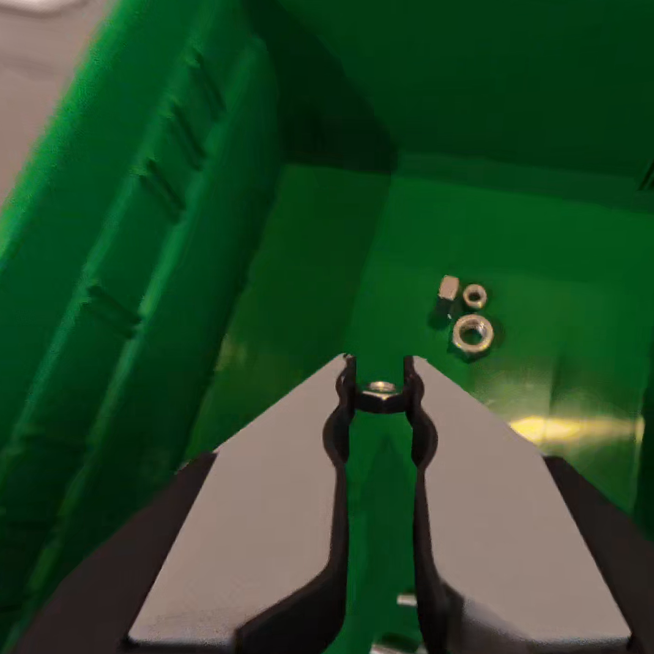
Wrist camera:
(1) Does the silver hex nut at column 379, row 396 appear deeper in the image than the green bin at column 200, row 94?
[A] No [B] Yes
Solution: [A] No
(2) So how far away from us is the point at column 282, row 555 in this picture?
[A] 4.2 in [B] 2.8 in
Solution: [B] 2.8 in
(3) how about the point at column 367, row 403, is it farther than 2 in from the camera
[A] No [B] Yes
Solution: [B] Yes
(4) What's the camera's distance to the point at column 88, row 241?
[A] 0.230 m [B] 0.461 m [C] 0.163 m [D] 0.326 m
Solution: [C] 0.163 m
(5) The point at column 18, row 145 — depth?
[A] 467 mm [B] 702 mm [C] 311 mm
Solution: [C] 311 mm
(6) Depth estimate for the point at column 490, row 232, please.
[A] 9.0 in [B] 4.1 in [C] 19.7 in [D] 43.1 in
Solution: [A] 9.0 in
